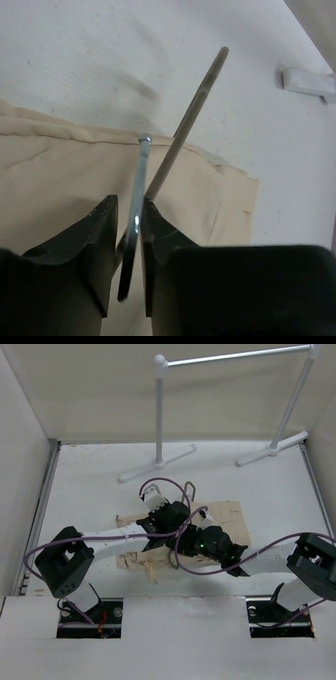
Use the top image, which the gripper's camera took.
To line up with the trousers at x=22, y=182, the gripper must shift left.
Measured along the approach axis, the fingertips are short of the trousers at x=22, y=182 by 4.5 centimeters.
